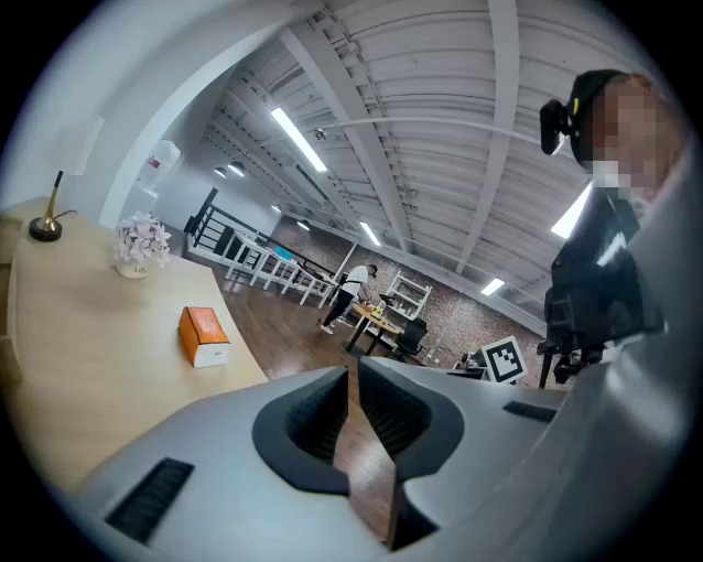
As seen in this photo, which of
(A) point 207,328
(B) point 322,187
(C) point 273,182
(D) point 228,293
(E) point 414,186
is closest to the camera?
(A) point 207,328

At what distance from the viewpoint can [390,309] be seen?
4367 millimetres

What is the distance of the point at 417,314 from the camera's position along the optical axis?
13.171ft

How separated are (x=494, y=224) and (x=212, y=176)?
681.0 centimetres

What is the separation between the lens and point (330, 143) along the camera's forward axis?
240.0 centimetres

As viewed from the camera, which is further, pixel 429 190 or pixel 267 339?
pixel 429 190

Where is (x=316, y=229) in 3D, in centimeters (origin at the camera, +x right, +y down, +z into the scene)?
(-111.8, -164.7, 515.8)

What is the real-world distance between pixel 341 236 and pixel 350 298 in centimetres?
272.4

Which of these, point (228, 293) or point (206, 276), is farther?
point (228, 293)

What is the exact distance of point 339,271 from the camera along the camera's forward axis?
480.7cm

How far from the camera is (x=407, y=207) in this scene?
3.150 metres

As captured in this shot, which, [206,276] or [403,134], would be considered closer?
[206,276]

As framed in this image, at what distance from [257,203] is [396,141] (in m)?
4.358

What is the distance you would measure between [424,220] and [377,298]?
2.375 meters

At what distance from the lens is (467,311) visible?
12.835ft

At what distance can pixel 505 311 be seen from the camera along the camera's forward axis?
3.530 metres

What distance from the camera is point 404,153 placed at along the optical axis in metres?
1.907

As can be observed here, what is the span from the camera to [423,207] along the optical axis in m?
2.846

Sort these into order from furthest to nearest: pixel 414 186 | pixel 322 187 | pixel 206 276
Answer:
pixel 322 187
pixel 414 186
pixel 206 276

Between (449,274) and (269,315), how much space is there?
14.423ft

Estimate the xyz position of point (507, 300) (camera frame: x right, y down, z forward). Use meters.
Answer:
(4.194, 0.548, 3.495)

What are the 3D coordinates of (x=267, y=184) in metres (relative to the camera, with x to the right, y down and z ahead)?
(-2.492, -2.828, 4.192)

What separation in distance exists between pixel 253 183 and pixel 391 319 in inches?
222.90
